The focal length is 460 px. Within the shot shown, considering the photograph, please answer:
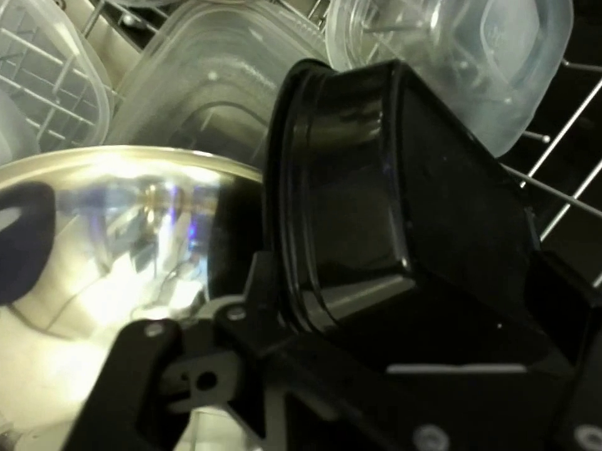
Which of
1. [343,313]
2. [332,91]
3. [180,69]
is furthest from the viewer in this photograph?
[180,69]

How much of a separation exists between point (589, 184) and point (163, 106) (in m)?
0.295

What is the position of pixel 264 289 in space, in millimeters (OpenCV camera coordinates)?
(-10, 18, 130)

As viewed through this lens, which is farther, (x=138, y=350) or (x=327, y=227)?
(x=327, y=227)

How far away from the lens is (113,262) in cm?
23.7

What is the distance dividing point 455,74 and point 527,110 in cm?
6.1

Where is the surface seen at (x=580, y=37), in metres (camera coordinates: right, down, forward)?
(0.210, -0.142, 0.338)

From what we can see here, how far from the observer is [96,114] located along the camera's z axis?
275mm

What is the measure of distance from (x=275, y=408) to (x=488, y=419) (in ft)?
0.138

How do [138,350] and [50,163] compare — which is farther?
[50,163]

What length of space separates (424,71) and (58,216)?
8.22 inches

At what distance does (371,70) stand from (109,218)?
0.146m

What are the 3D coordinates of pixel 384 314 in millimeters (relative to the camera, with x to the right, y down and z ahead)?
(31, 33, 168)

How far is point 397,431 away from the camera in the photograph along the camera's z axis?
0.070 m

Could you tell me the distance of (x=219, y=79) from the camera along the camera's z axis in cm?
23.7

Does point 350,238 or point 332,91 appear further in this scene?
point 332,91

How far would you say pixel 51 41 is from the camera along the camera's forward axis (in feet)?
0.848

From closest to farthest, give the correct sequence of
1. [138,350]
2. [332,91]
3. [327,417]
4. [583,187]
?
[327,417]
[138,350]
[332,91]
[583,187]

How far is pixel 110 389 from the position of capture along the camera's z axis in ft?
0.295

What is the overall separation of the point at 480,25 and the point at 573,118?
147 millimetres

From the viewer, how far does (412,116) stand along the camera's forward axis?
0.194 m

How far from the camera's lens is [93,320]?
23.3 centimetres

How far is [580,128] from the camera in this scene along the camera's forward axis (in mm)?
340
